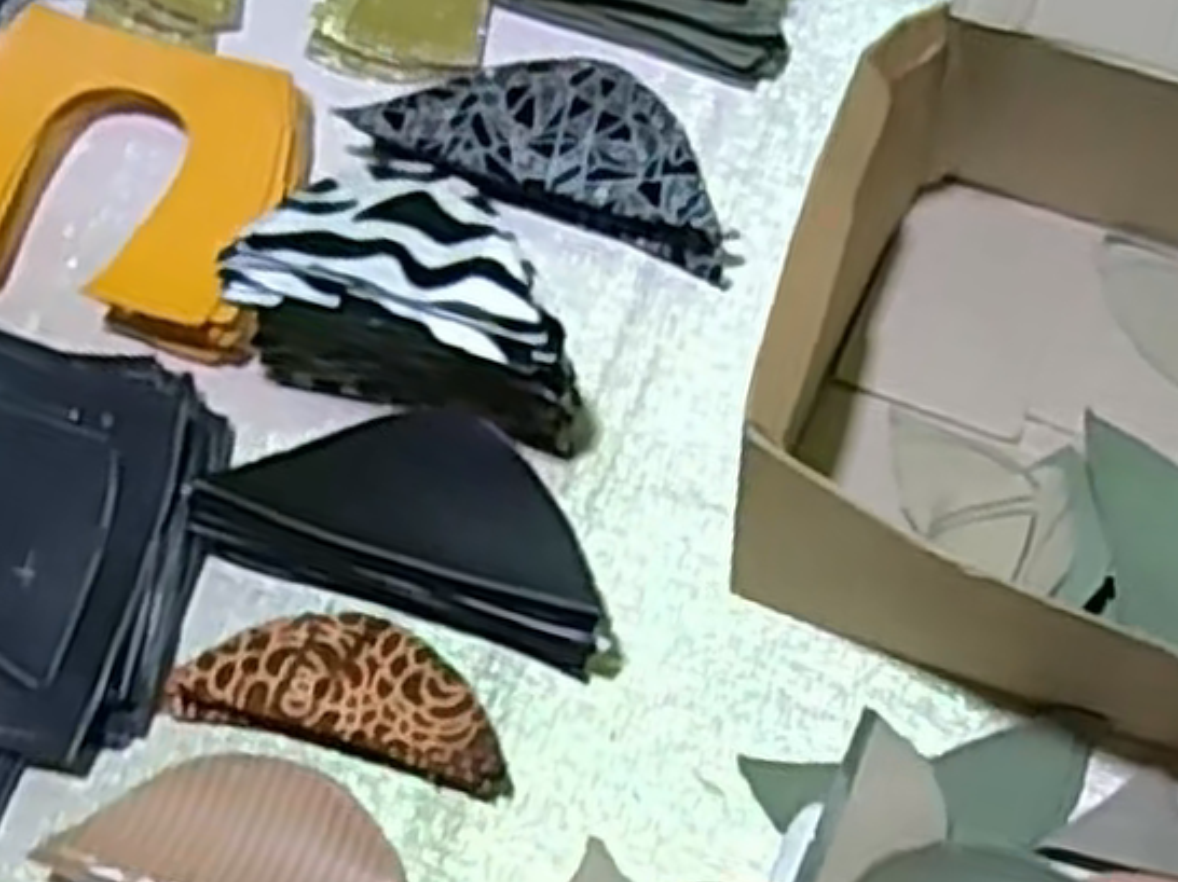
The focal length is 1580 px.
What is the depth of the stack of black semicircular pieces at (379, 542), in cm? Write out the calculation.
Opposite edges: (192, 503), (615, 643)
Physical size ≈ 15.8 cm
Size in the image = sqrt((615 - 192)^2 + (643 - 503)^2) = 446 px
Distance = focal length * physical size / size in the image = 1580 * 15.8 / 446 = 56.0 cm
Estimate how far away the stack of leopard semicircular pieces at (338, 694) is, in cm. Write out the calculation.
Opposite edges: (165, 691), (512, 786)
Physical size ≈ 12.6 cm
Size in the image = sqrt((512 - 165)^2 + (786 - 691)^2) = 360 px
Distance = focal length * physical size / size in the image = 1580 * 12.6 / 360 = 55.3 cm
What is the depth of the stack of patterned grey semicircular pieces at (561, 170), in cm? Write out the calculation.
Opposite edges: (344, 119), (730, 255)
Physical size ≈ 16.4 cm
Size in the image = sqrt((730 - 344)^2 + (255 - 119)^2) = 409 px
Distance = focal length * physical size / size in the image = 1580 * 16.4 / 409 = 63.4 cm
